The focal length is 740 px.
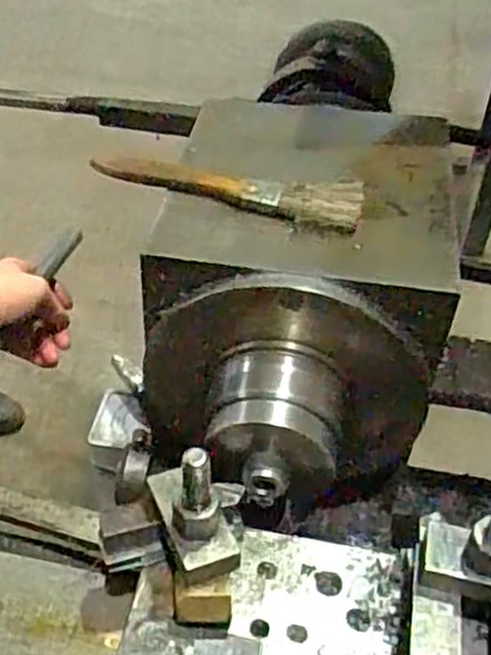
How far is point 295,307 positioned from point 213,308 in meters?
0.042

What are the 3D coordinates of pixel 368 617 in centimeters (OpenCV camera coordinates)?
(5.3, 13.0, 34.2)

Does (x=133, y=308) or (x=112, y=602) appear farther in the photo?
(x=133, y=308)

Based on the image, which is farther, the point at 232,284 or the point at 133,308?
the point at 133,308

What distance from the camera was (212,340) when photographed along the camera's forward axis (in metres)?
0.384

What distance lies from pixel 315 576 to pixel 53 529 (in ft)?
0.459

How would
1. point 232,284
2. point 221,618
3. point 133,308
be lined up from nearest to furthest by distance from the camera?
point 221,618 → point 232,284 → point 133,308

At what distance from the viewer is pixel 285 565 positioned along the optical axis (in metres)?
0.359

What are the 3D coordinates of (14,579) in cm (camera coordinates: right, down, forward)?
(-12.4, 13.4, 38.3)

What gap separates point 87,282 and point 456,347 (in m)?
1.484

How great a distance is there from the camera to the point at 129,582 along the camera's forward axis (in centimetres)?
38.7

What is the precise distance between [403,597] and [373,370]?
0.107 metres

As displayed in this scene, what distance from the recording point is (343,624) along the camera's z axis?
34.0 cm

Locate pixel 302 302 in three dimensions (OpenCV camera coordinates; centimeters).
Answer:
(2.5, -1.2, 36.1)

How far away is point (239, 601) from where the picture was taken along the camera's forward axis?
343mm

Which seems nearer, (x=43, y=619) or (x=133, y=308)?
(x=43, y=619)

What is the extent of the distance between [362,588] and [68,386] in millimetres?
1422

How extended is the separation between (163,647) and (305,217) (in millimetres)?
218

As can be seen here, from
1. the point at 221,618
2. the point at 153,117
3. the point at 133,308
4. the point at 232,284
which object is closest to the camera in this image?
the point at 221,618

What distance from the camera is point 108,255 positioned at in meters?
1.899

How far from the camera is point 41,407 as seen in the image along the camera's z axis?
1.615m

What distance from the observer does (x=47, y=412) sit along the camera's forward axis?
1609mm

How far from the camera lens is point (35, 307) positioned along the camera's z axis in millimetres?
557
